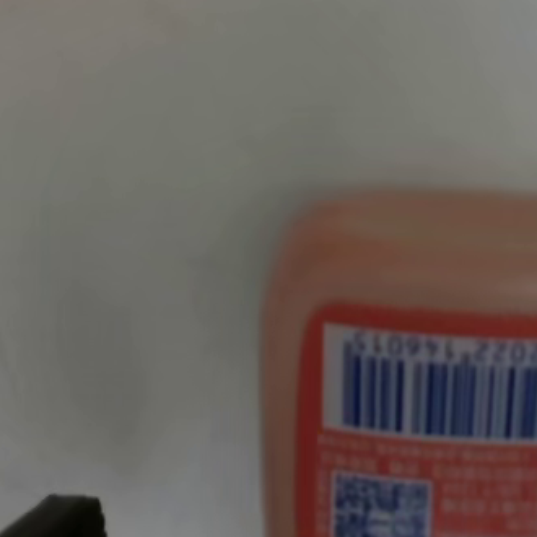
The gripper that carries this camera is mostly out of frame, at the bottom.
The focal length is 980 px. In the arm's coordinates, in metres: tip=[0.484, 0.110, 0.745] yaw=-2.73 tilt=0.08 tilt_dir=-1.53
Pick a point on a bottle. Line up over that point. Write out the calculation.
Bottle: at (502, 425)
Going straight down, the gripper lands at: (431, 525)
Offset right in the image ≈ 0.006 m
Offset up in the image ≈ 0.023 m
Image right, in the arm's axes = (cos(yaw), sin(yaw)) = (cos(-2.73), sin(-2.73)) = (-0.916, -0.400)
Image up, in the arm's axes = (-sin(yaw), cos(yaw)) = (0.400, -0.916)
Move = offset right · image right + offset up · image up = 0.006 · (-0.916, -0.400) + 0.023 · (0.400, -0.916) = (0.004, -0.023) m
Target = tip + move = (0.484, 0.110) + (0.004, -0.023) = (0.488, 0.087) m
Distance to move = √(0.004² + (-0.023)²) = 0.023 m
Already lined up (within 0.02 m)? 0.023 ≥ 0.02, so no
